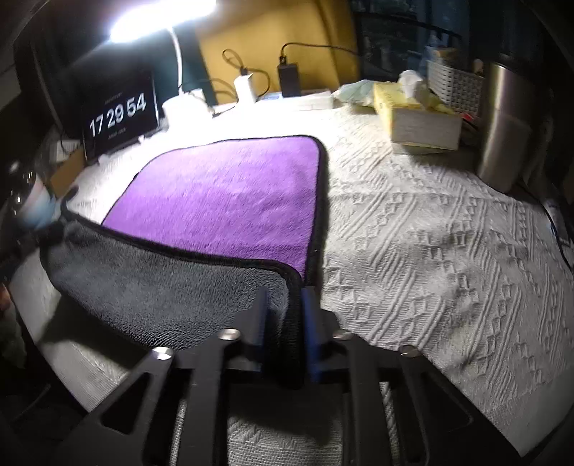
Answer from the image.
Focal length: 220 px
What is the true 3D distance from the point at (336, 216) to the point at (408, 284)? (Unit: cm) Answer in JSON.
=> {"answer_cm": 8.5}
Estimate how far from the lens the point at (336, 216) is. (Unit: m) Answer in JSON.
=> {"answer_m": 0.191}
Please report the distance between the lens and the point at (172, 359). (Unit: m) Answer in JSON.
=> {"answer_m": 0.060}
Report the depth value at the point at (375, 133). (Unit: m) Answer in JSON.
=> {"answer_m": 0.287}
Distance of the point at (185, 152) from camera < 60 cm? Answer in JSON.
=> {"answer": true}
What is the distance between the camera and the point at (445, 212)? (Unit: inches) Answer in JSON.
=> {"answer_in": 6.8}
